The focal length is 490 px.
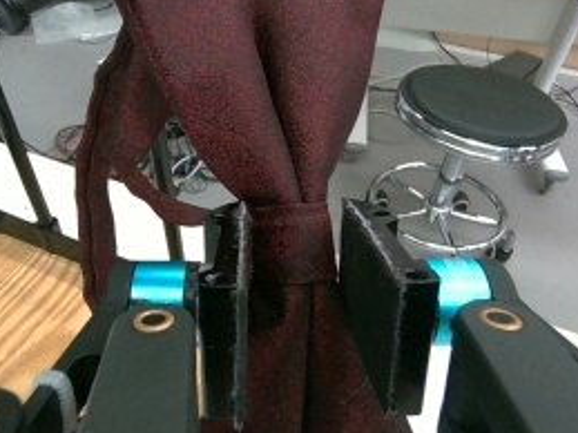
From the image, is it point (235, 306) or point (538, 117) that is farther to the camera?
point (538, 117)

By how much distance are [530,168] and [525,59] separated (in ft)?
2.328

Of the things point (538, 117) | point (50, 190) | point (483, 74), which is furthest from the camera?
point (483, 74)

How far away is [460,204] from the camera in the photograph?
1321 mm

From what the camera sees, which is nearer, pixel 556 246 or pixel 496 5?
pixel 556 246

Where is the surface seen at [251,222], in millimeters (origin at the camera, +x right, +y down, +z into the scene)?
(-8, 1, 101)

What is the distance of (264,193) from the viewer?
10.4 cm

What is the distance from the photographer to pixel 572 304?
1203 millimetres

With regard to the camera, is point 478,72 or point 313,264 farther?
point 478,72

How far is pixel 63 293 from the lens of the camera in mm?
261

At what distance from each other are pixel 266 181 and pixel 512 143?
0.882 metres

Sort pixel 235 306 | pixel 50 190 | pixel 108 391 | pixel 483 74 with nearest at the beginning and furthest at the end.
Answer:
pixel 108 391, pixel 235 306, pixel 50 190, pixel 483 74

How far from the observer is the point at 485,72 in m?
1.076

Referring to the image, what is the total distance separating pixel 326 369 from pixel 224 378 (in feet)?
0.085

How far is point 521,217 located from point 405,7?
735 mm

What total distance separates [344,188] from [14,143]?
125.8 cm

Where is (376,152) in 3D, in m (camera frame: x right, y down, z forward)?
(0.278, -0.206, 1.610)

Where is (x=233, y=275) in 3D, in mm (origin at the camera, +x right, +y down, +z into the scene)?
(-9, 10, 77)

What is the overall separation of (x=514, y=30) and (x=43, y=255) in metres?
1.697

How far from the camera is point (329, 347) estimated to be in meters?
0.096

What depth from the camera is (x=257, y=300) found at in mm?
101

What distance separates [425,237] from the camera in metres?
1.227

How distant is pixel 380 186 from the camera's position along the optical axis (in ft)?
4.677
